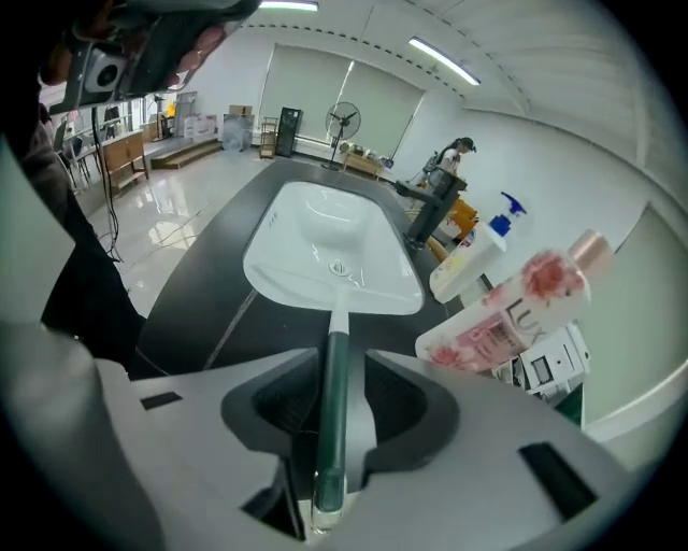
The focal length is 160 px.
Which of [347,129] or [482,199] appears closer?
[482,199]

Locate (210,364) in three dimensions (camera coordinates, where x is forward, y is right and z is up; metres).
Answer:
(0.111, -0.125, -0.086)

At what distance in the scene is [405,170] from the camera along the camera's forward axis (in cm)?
361.6

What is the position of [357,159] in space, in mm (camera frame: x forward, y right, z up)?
(3167, 289, 2493)

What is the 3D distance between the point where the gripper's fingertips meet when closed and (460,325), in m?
0.13

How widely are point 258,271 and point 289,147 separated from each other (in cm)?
382.2

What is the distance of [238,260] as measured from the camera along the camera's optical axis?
195mm

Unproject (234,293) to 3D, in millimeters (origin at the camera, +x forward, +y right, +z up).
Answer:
(166, -127, -25)

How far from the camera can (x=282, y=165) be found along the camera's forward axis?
0.48m

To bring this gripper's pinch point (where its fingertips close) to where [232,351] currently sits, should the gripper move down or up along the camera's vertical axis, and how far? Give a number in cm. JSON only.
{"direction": "down", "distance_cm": 2.3}

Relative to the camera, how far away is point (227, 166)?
2033 mm

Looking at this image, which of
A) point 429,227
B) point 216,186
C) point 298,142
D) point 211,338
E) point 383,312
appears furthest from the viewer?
point 298,142

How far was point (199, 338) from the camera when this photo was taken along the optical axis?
0.12 m

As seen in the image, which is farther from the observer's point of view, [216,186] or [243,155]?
[243,155]

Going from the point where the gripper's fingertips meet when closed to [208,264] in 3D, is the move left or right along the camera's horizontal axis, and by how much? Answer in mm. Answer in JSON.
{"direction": "left", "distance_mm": 172}

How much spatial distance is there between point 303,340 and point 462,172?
415.0cm

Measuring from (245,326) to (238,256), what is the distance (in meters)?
0.10

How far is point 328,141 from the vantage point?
323.0cm

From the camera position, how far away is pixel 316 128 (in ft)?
9.85

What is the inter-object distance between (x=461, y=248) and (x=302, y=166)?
0.58 metres

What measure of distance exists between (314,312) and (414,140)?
4.63 meters

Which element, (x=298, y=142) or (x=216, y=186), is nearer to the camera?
(x=216, y=186)

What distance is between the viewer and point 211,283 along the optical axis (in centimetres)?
16.1

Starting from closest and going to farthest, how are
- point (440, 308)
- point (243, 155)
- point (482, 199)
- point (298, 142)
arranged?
point (440, 308) < point (482, 199) < point (243, 155) < point (298, 142)

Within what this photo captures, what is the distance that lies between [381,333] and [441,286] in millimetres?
147

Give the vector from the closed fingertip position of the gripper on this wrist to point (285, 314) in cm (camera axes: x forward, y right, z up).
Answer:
(6.4, -5.9, 0.5)

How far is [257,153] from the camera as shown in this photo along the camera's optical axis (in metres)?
2.79
